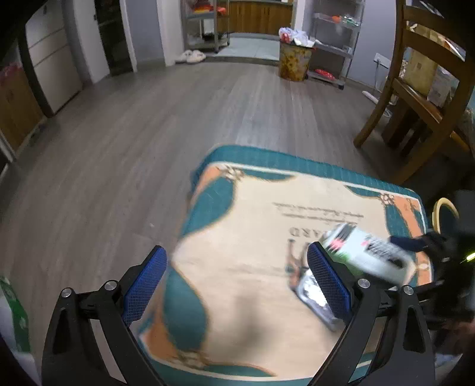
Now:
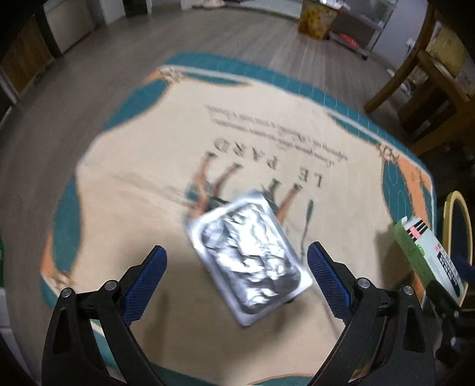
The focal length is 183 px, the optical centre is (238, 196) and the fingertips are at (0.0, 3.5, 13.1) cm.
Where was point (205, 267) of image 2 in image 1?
[308, 307]
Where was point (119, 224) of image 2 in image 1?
[243, 302]
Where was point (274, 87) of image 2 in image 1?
[310, 174]
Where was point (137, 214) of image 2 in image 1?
[256, 291]
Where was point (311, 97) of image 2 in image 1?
[334, 176]
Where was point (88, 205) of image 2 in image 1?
[207, 294]
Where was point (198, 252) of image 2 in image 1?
[303, 301]
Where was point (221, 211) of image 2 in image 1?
[308, 272]
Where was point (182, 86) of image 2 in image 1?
[245, 184]
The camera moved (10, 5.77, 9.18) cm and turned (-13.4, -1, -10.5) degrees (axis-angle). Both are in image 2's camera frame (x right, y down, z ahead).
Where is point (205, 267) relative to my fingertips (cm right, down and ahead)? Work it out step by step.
In image 1: (308, 307)
Lens distortion: too large to triangulate
Depth: about 13.7 cm
Right of the camera: about -2.6 cm
Down from the camera: about 5.7 cm
From the fingertips = (right, down, depth) - fingertips = (-2.6, 5.7, 13.7) - (0.0, 3.5, 13.1) = (-2.6, 2.2, 0.6) cm
Is that point where the fingertips would close? no
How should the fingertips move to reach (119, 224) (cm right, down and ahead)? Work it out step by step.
In image 1: (243, 302)
Lens distortion: too large to triangulate
Depth: about 14.1 cm
Right of the camera: about -10.9 cm
Down from the camera: about 2.6 cm
From the fingertips = (right, down, depth) - fingertips = (-10.9, 2.6, 14.1) - (0.0, 3.5, 13.1) = (-10.9, -0.9, 1.0) cm
Is that point where the fingertips would close? no
